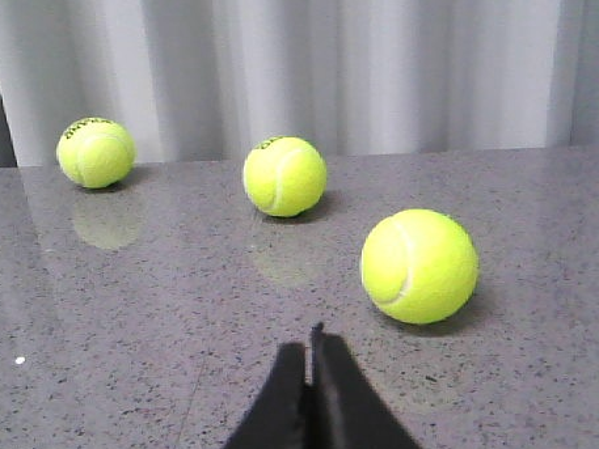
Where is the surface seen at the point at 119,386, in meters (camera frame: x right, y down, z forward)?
(-0.095, 0.086, 0.345)

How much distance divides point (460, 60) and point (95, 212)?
0.388m

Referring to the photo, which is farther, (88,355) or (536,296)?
(536,296)

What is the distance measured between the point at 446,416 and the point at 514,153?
39.6cm

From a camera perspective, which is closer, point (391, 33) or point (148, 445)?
point (148, 445)

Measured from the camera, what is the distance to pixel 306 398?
93mm

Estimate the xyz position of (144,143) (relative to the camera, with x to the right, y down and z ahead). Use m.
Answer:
(-0.163, -0.086, 0.681)

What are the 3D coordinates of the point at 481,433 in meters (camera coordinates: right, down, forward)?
(0.083, 0.095, 0.298)

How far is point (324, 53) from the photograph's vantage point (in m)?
0.657

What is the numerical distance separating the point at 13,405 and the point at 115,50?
41.1cm

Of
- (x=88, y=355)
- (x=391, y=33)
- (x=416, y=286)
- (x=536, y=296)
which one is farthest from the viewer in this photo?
(x=391, y=33)

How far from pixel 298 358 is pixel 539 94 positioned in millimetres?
602

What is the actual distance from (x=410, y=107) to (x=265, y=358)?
376 mm

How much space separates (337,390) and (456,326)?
296mm

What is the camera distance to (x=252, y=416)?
8.7 centimetres

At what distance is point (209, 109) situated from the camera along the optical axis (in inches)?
27.14

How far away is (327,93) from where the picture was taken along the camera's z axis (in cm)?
67.6

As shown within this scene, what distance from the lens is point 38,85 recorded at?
66.9 centimetres

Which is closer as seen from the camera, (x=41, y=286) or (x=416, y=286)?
(x=416, y=286)

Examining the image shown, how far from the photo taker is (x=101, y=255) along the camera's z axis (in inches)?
19.17

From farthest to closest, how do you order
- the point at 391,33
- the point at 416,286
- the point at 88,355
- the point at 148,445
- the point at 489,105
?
the point at 489,105
the point at 391,33
the point at 88,355
the point at 416,286
the point at 148,445

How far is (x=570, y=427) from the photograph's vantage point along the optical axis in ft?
0.976

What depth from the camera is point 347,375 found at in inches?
3.87
